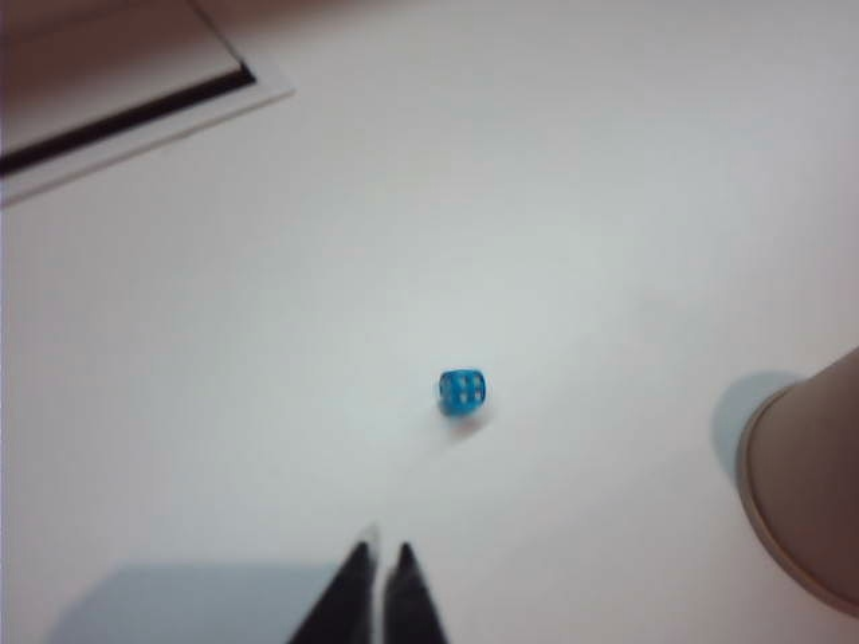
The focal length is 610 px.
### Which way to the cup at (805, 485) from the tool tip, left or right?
Right.

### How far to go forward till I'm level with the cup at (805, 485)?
Roughly 5.9cm.

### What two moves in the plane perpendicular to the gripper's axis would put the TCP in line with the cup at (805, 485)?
Right by 10.7cm / down by 3.8cm.

